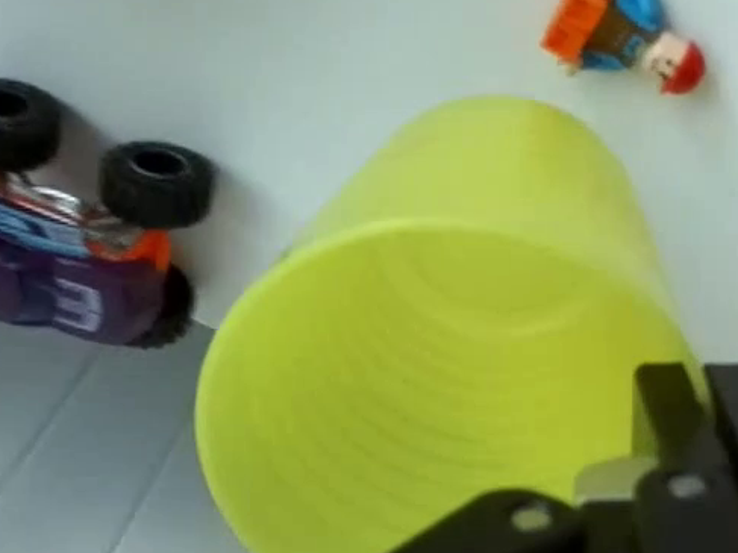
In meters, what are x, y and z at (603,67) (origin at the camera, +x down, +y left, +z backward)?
(-0.045, -0.051, -0.239)

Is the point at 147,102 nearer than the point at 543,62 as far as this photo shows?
No

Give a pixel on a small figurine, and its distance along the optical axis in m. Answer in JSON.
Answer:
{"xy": [619, 31], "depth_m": 0.233}

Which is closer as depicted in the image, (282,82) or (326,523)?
(326,523)

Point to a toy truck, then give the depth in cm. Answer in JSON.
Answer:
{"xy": [31, 231], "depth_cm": 27.1}

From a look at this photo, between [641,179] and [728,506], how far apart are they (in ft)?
0.49

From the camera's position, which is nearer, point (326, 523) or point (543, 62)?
point (326, 523)

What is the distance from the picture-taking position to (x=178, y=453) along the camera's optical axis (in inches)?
31.45

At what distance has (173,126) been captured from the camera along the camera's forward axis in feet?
0.95

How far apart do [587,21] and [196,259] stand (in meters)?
0.13

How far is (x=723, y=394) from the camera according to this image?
148 mm

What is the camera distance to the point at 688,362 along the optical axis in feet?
0.52

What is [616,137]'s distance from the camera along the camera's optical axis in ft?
0.84

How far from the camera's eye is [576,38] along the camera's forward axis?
0.23m

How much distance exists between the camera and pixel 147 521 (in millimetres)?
752

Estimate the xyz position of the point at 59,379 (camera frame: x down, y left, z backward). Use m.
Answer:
(0.074, 0.217, -0.817)

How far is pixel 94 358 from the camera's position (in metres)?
0.84

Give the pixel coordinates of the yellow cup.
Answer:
(426, 367)

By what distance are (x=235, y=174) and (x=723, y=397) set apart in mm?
173

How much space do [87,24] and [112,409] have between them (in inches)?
22.15
